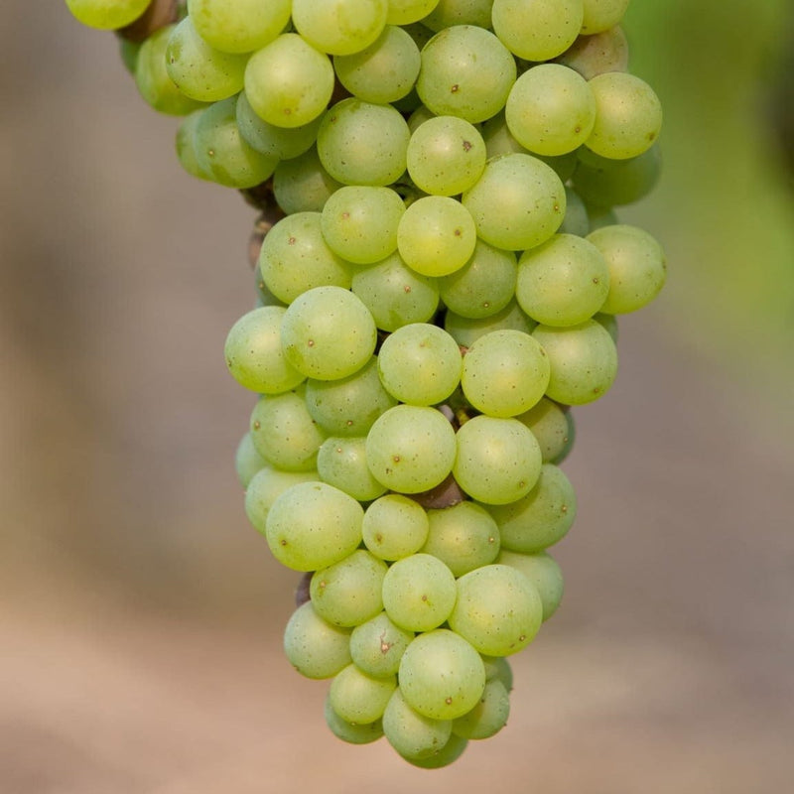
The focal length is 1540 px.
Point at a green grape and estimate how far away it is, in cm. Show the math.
Location: (516, 201)
Edges: (471, 215), (564, 188)
Size in the image = sqrt((564 - 471)^2 + (215 - 188)^2) = 97 px
Physical size: about 1.4 cm
Depth = focal length * physical size / size in the image = 1540 * 1.4 / 97 = 22.2 cm
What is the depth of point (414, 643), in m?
0.228
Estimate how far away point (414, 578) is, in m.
0.226
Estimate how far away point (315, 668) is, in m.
0.239
